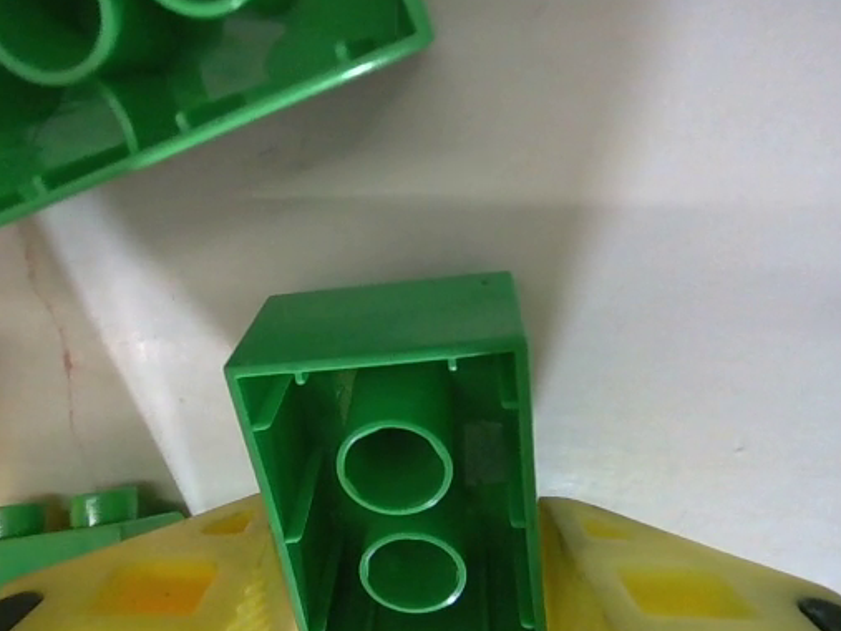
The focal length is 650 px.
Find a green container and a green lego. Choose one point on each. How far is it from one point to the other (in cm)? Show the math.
Green container: pixel (77, 37), depth ≈ 6.3 cm
Green lego: pixel (384, 405), depth ≈ 7.2 cm
Difference across the image ≈ 4.8 cm
Depth difference = 7.2 − 6.3 = 0.9 cm
Distance = √(difference across the image² + depth difference²) = √(4.8² + 0.9²) = 4.9 cm
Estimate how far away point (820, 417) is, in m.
0.093
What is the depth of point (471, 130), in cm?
8.0
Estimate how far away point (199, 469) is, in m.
0.103
